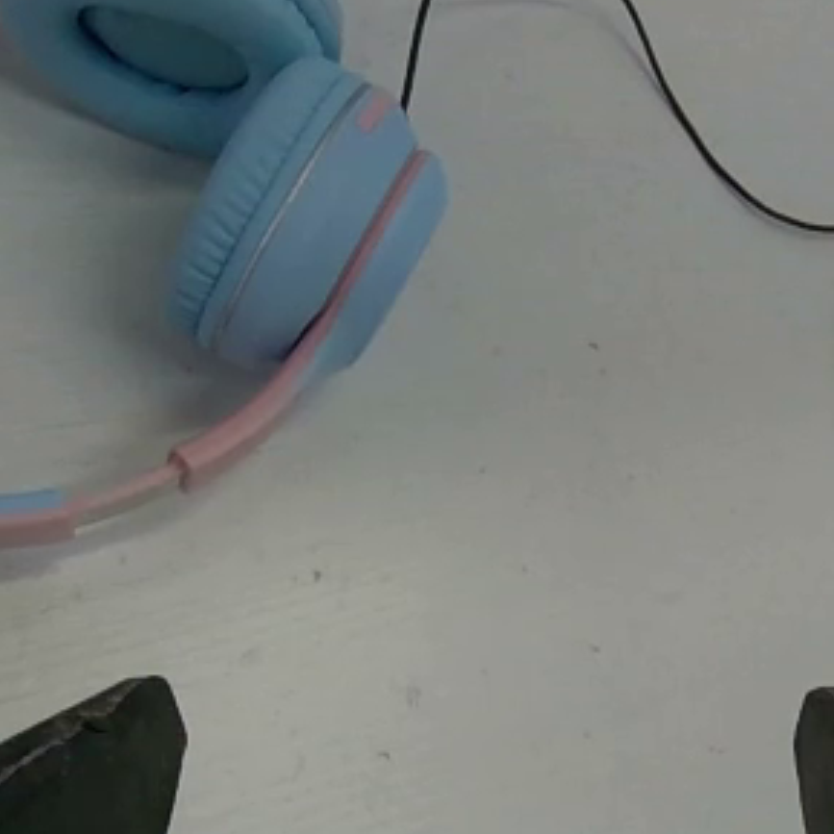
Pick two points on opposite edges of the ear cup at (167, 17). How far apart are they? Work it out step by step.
True size: about 8.5 cm
Edge pixels: (1, 17), (339, 17)
Size in the image = 339 - 1 = 338 px
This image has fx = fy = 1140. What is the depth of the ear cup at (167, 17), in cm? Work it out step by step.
Depth = focal length * true size / size in the image = 1140 * 8.5 / 338 = 28.7 cm
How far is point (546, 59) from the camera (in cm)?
42.2
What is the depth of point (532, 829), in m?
0.342
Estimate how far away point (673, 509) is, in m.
0.398
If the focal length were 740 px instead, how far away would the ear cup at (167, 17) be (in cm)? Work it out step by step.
Depth = focal length * true size / size in the image = 740 * 8.5 / 338 = 18.6 cm
